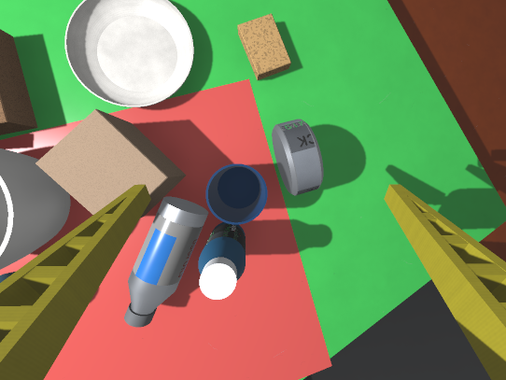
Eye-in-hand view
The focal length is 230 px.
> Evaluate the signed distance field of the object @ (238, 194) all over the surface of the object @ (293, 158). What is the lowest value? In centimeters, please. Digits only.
2.7
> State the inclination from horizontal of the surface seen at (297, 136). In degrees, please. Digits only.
29
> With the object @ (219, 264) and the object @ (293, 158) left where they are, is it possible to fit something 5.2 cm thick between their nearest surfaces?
yep
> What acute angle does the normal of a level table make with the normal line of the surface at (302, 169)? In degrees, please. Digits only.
18
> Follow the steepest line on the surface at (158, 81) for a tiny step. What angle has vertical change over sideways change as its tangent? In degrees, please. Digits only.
2
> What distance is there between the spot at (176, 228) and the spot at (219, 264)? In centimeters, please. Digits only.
8.2
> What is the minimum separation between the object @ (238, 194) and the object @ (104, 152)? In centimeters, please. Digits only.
3.9
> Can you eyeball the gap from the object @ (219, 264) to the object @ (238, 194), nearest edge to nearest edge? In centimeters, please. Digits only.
1.6
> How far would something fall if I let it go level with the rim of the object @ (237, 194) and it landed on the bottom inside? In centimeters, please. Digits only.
7.6
